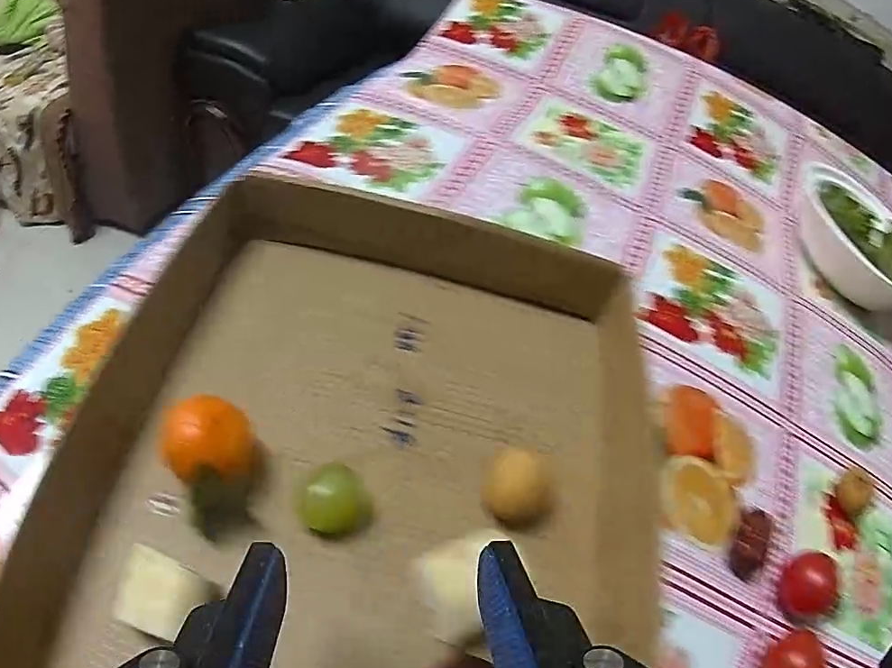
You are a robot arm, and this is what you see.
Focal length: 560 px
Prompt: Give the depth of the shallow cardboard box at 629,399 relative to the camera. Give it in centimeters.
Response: 22.2

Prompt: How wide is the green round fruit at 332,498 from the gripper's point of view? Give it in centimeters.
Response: 2.6

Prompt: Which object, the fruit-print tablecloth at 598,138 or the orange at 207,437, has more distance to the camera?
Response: fruit-print tablecloth

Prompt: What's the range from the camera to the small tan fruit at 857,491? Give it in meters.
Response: 0.213

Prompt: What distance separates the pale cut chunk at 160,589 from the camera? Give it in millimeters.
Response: 153

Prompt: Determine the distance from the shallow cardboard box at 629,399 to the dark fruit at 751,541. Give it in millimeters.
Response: 86

